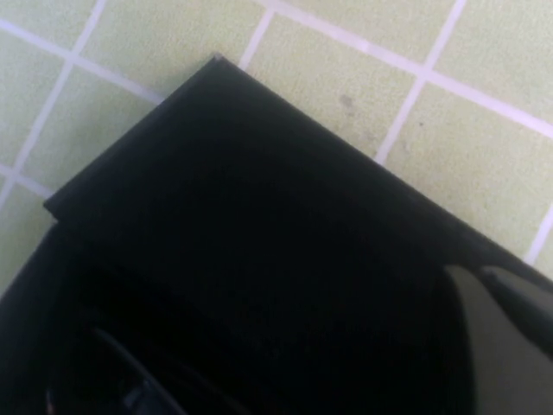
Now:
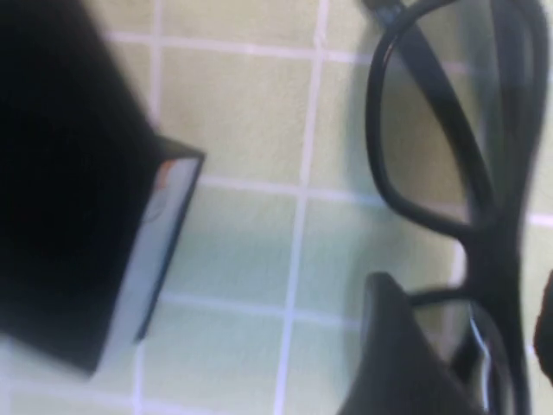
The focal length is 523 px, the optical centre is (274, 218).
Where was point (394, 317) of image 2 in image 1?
on the gripper
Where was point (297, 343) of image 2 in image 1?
out of view
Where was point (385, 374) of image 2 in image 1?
on the gripper
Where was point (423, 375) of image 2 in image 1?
on the gripper
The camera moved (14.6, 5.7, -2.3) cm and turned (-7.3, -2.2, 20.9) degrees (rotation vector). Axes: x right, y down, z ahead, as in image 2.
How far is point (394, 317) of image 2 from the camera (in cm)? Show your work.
Match in image 1: it moves with the camera, so can't triangulate
Depth ≈ 9.4 cm
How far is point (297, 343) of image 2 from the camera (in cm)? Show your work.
Match in image 1: out of view, so can't triangulate
Depth ≈ 17.0 cm
